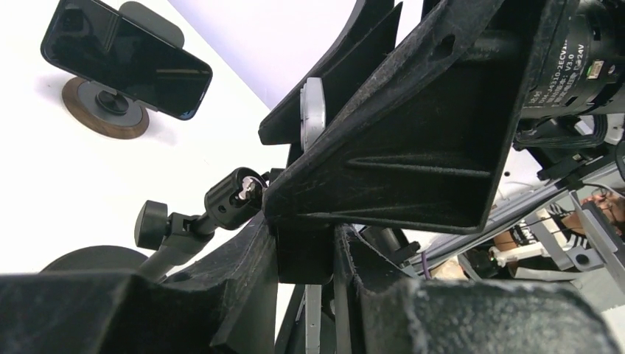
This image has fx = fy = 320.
How much distance separates the camera from the surface at column 334, row 216?
[1] 11.7 cm
[2] 5.6 cm
[3] 8.1 cm
[4] 17.0 cm
-> [1]
How much distance separates the camera from the surface at column 600, row 39?
[1] 44.7 cm
[2] 13.0 cm
[3] 24.1 cm
[4] 7.0 cm
-> [2]
How much distance separates the camera from the surface at column 312, row 101?
[1] 23.0 cm
[2] 13.1 cm
-> [2]
How much distance separates the camera from the surface at column 475, row 123?
[1] 48.9 cm
[2] 10.8 cm
[3] 22.9 cm
[4] 104.3 cm
-> [2]
